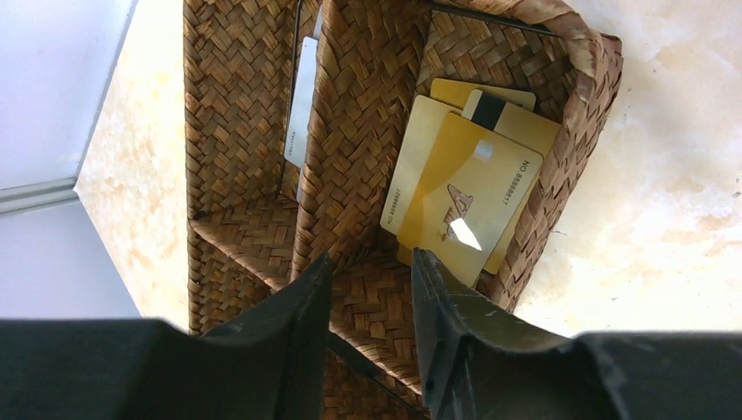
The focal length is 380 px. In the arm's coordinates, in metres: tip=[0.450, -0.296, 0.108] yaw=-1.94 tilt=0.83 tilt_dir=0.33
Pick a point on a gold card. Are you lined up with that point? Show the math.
Gold card: pixel (480, 171)
Spot straight below the gripper: (456, 214)
Offset right in the image ≈ 0.013 m
Offset up in the image ≈ 0.025 m
Image right, in the arm's axes = (cos(yaw), sin(yaw)) = (cos(-1.94), sin(-1.94)) = (-0.361, -0.933)
Image up, in the arm's axes = (-sin(yaw), cos(yaw)) = (0.933, -0.361)
Move = offset right × image right + offset up × image up = 0.013 × (-0.361, -0.933) + 0.025 × (0.933, -0.361) = (0.019, -0.021) m
Goal = tip + move = (0.450, -0.296) + (0.019, -0.021) = (0.469, -0.317) m
Length of the move = √(0.019² + (-0.021)²) = 0.028 m
Lined up (within 0.02 m)? 0.028 ≥ 0.02, so no
